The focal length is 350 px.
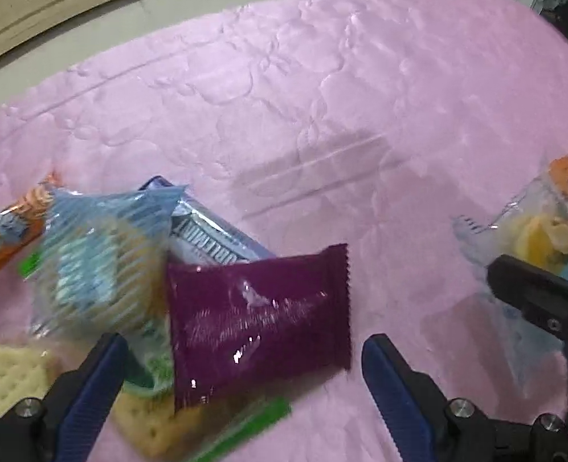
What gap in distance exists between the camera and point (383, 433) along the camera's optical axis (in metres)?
0.126

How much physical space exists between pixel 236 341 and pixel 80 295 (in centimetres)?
6.0

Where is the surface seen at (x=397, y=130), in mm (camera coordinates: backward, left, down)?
(-199, -70, -61)

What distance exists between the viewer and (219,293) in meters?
0.115

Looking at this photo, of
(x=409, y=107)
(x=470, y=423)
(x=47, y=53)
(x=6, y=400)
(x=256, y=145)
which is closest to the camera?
(x=470, y=423)

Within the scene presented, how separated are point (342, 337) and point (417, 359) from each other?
0.127 feet

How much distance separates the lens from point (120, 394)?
0.117 meters

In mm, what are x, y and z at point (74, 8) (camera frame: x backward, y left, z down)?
(-944, 755, -859)

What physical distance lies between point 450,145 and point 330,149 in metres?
0.080

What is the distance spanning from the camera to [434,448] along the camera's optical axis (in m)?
0.062

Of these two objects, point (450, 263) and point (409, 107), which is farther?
point (409, 107)

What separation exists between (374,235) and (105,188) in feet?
0.471

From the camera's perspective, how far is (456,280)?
0.521 ft

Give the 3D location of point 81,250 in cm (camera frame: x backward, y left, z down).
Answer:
(-11.7, 7.7, 0.7)

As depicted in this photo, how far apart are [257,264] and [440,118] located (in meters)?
0.166

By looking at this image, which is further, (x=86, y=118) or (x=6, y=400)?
(x=86, y=118)

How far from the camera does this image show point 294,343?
0.121 metres

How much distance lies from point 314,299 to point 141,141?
0.445ft

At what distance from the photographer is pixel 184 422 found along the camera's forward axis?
11.9 centimetres

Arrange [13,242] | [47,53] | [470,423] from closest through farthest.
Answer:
1. [470,423]
2. [13,242]
3. [47,53]

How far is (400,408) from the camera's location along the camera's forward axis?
0.081 m

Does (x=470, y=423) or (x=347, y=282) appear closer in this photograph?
(x=470, y=423)

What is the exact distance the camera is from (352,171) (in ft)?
0.602
